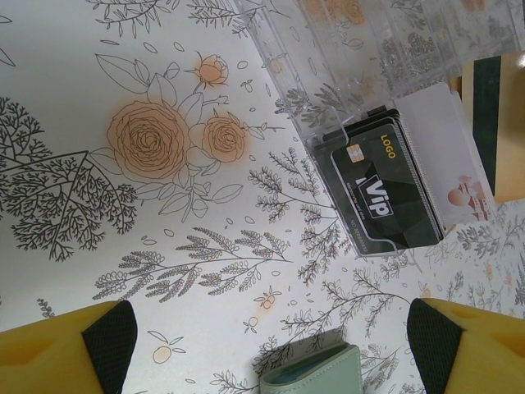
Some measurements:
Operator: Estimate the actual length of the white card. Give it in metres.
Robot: It comes to about 0.092 meters.
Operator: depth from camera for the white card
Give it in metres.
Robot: It's roughly 0.197 meters from the lens.
